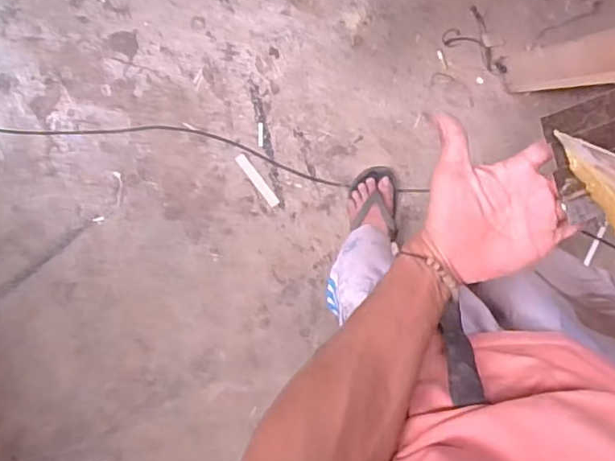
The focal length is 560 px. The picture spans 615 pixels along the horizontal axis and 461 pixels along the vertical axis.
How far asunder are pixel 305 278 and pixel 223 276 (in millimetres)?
197

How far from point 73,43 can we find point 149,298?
616 millimetres

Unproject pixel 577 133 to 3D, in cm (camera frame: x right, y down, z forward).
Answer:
(20.7, -7.5, 42.3)

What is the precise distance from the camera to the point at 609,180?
40.6cm

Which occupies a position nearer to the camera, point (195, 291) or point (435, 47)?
point (435, 47)

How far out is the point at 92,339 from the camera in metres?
1.41

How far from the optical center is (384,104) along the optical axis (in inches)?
49.39

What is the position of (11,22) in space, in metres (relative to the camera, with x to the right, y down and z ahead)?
(-0.674, -0.476, 1.248)

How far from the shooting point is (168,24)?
123.9 cm

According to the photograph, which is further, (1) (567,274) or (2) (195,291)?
(2) (195,291)

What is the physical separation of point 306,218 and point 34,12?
778 millimetres

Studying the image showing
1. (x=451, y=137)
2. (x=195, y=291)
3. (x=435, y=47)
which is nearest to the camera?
(x=451, y=137)

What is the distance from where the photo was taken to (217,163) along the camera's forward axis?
128.9 centimetres

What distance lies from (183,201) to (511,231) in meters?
0.96

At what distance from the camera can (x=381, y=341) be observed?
416 millimetres

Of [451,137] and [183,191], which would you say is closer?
[451,137]

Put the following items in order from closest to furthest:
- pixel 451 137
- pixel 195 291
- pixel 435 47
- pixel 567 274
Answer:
1. pixel 451 137
2. pixel 567 274
3. pixel 435 47
4. pixel 195 291

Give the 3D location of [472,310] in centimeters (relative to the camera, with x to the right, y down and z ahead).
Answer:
(16.7, 8.0, 56.6)

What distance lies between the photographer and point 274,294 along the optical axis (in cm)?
134.5

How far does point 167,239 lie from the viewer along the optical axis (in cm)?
132.3

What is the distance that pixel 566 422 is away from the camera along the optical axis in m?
0.35

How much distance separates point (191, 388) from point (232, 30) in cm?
86.3

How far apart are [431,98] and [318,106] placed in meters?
0.26
